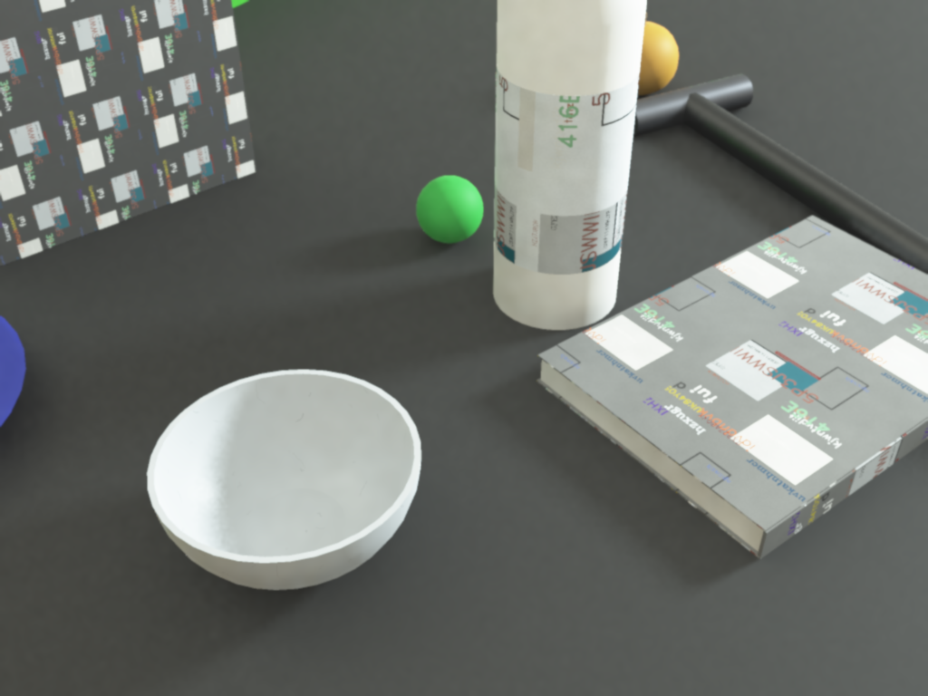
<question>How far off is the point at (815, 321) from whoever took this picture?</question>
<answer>23.8 inches</answer>
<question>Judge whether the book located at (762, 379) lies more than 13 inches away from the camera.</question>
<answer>yes</answer>
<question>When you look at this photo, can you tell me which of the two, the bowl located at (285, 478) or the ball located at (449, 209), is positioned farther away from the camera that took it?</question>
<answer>the ball</answer>
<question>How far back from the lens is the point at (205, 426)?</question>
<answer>20.2 inches</answer>
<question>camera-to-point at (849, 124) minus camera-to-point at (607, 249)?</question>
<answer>8.9 inches</answer>
